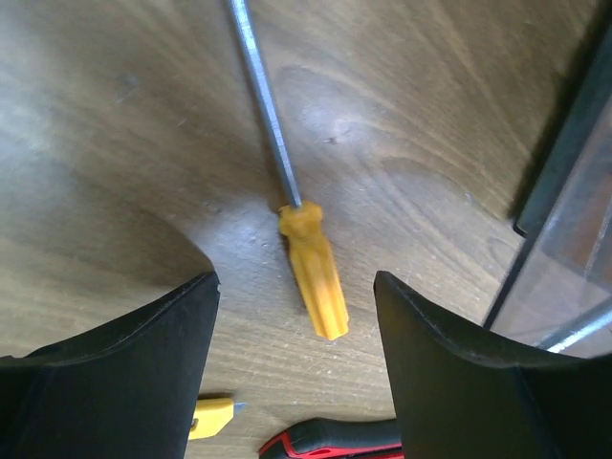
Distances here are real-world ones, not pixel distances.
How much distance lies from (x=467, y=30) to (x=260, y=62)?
82 millimetres

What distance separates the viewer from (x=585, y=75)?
0.172 m

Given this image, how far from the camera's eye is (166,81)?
0.111 m

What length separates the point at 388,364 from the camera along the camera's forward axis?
0.416 feet

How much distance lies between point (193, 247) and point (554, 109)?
178mm

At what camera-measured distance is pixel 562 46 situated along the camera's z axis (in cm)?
16.1

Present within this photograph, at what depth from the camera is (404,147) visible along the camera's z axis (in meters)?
0.156

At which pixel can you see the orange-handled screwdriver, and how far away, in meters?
(314,277), 0.154 meters

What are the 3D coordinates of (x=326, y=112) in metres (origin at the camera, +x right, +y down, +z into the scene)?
(0.007, -0.044, 0.135)

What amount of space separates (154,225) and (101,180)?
0.023m

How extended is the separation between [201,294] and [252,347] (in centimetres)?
6.2

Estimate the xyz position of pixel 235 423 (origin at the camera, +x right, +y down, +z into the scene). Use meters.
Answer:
(-0.040, 0.105, 0.207)

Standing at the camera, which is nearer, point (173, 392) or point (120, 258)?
point (173, 392)

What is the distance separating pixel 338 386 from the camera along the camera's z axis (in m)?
0.227

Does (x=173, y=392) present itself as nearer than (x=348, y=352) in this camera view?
Yes

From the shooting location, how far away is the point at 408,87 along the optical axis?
143mm

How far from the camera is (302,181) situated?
146 mm

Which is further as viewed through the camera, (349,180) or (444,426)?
(349,180)
